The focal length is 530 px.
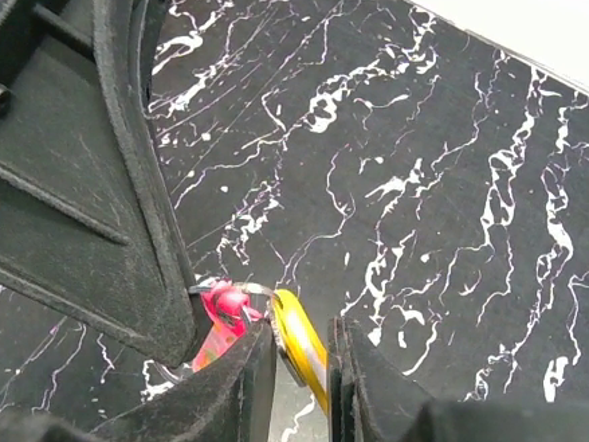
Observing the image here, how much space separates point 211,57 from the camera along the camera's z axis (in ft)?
1.50

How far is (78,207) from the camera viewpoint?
141 mm

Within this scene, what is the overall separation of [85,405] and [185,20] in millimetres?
326

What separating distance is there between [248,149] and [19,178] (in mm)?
284

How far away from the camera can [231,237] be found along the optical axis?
372 millimetres

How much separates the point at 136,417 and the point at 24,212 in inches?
3.24

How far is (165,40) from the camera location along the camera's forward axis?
0.46m

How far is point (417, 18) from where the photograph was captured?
0.52m

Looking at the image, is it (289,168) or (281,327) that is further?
(289,168)

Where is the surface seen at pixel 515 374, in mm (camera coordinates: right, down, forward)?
(152, 105, 345)

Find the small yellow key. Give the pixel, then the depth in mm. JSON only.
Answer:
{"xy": [303, 355], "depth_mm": 142}

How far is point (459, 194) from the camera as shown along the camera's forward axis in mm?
418

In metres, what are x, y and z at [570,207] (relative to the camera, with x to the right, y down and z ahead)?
(0.231, -0.012, 0.428)

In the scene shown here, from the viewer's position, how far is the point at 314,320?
1.141ft

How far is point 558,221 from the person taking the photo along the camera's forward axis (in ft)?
1.37

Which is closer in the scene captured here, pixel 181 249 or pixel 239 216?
pixel 181 249

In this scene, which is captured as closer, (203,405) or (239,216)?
(203,405)

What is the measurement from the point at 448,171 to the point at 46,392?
328 millimetres
